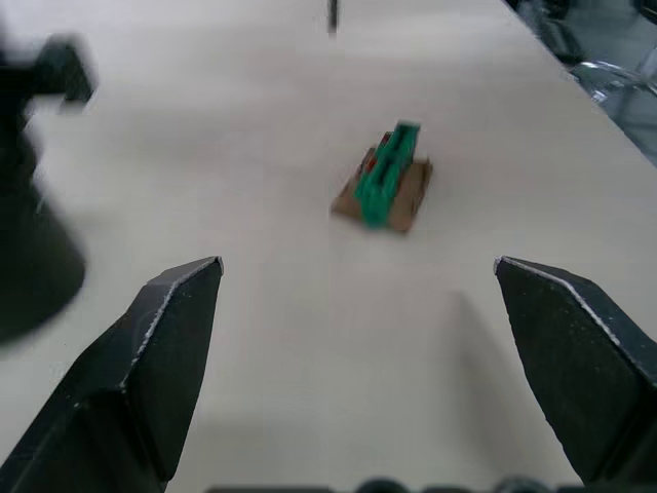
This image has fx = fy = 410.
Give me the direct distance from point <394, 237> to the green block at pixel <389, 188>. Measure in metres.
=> 0.017 m
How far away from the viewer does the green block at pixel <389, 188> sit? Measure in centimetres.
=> 13.5 cm
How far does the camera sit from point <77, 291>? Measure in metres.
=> 0.123 m
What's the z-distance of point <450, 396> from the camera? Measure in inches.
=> 3.9 in
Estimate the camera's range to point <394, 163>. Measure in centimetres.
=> 14.1 cm
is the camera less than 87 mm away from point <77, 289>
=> Nope
